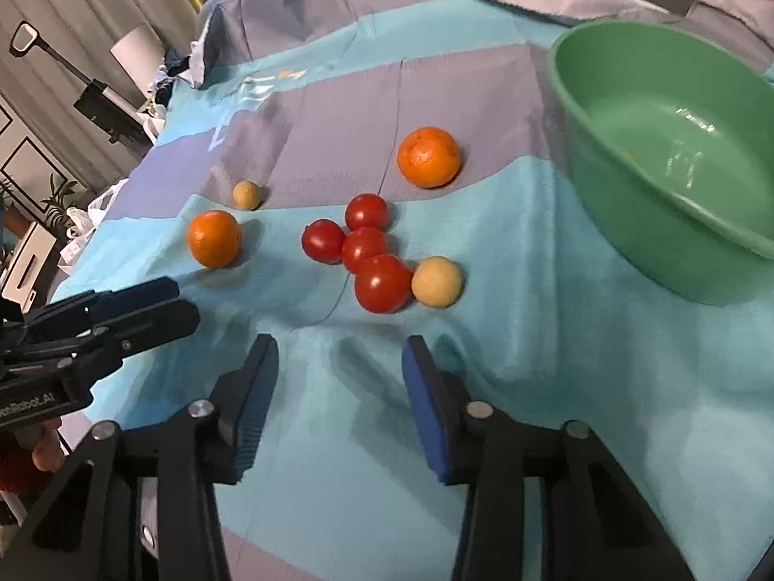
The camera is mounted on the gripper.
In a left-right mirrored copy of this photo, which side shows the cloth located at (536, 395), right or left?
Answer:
left
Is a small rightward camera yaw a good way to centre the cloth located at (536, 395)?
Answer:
yes
